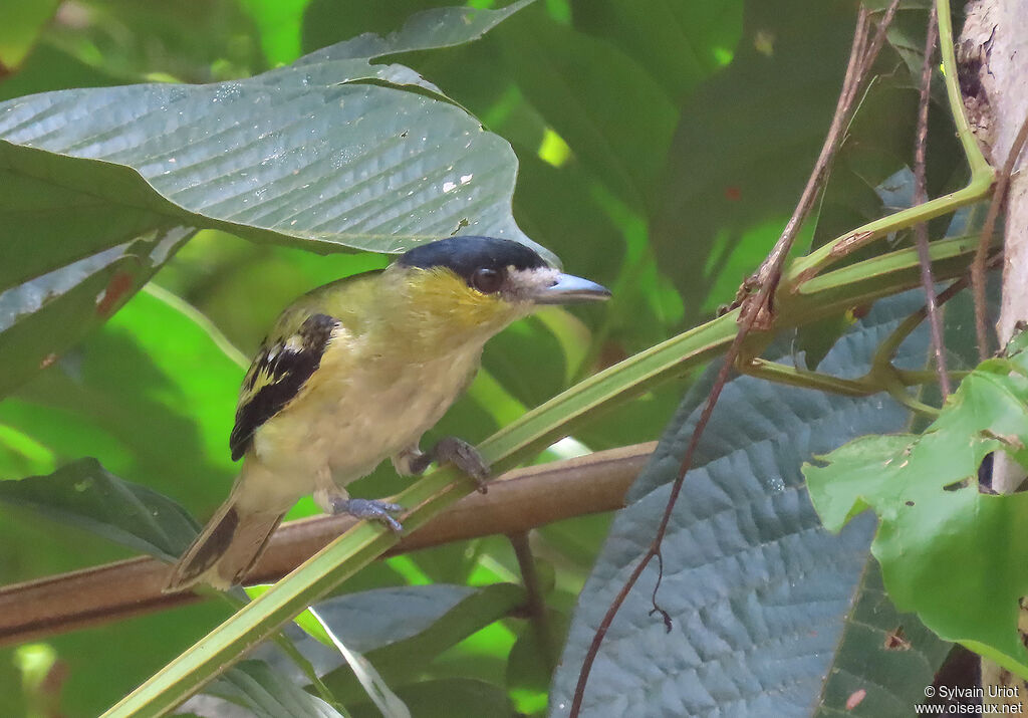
Before the grasp: does the large green leaf at 751,566 fit within a 50mm grip aperture?

No

